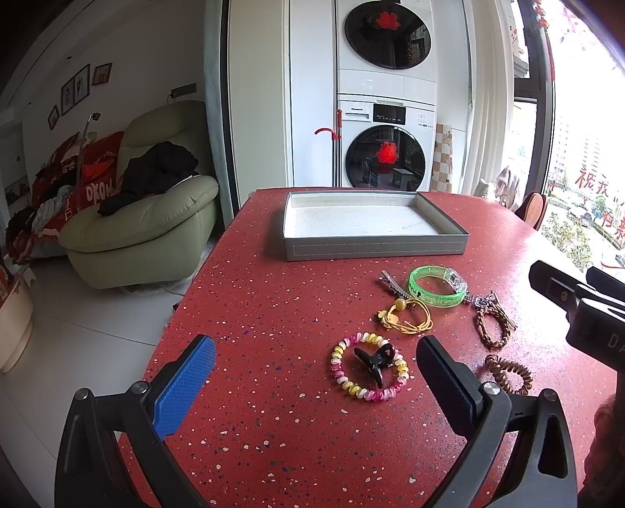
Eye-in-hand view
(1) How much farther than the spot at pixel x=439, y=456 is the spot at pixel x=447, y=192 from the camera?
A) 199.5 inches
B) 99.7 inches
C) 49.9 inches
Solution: C
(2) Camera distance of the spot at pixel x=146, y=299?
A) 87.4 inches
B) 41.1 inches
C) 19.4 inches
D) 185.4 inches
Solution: B
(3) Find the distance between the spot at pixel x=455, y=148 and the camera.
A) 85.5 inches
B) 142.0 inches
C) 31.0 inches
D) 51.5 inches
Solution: D
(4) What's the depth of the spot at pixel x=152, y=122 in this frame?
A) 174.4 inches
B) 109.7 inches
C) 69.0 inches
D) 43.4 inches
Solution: D
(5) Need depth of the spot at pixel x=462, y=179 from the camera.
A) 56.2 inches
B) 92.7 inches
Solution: A
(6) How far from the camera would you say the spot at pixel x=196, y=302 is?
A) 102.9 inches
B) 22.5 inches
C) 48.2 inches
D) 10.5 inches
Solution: D
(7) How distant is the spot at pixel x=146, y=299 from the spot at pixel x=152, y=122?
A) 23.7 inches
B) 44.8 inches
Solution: B
